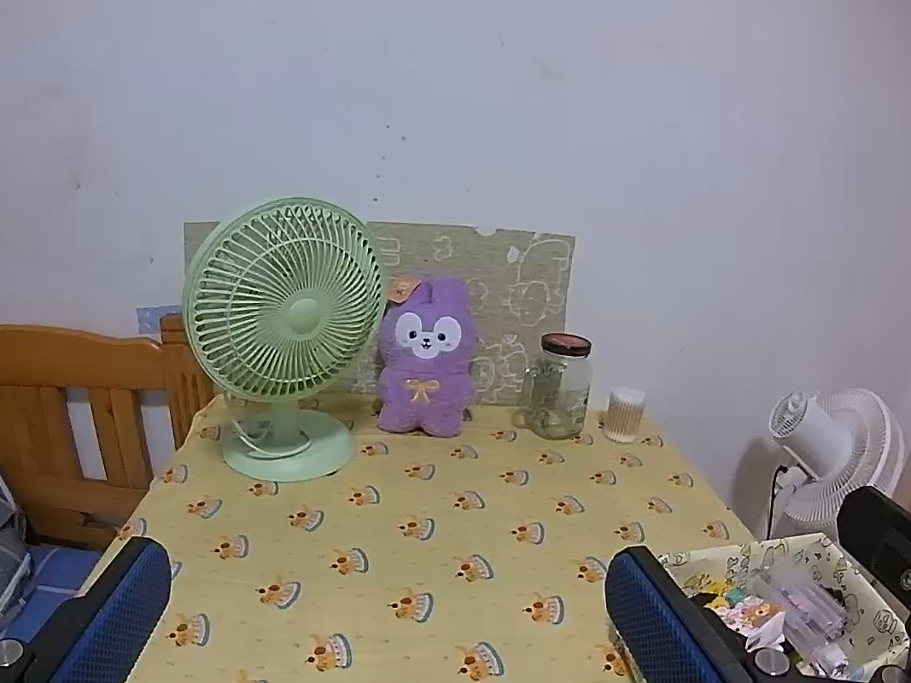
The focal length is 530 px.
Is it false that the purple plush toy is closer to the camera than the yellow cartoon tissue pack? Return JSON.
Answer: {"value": "yes"}
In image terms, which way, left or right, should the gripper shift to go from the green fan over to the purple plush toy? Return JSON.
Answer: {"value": "right"}
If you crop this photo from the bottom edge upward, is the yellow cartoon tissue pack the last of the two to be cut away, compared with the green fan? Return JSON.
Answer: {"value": "no"}
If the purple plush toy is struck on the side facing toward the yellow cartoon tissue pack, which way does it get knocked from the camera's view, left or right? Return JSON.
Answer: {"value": "left"}
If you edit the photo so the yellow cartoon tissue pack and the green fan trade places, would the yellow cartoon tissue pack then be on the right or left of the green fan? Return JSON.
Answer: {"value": "left"}
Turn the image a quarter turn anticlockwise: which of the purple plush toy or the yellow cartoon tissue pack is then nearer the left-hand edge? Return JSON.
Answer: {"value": "the purple plush toy"}
